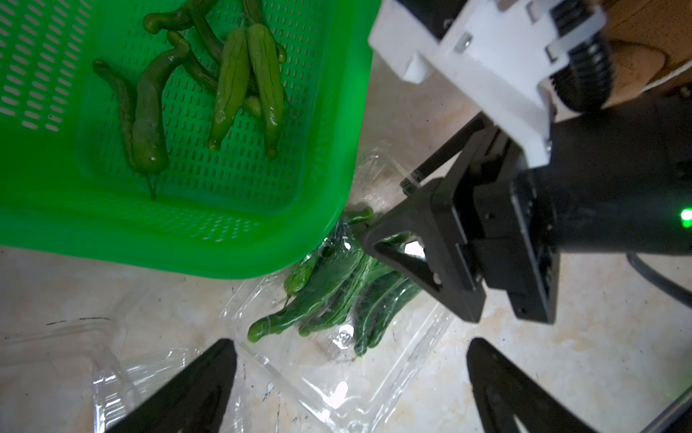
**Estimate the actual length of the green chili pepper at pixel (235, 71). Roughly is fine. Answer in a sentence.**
The overall length of the green chili pepper at pixel (235, 71) works out to 9 cm.

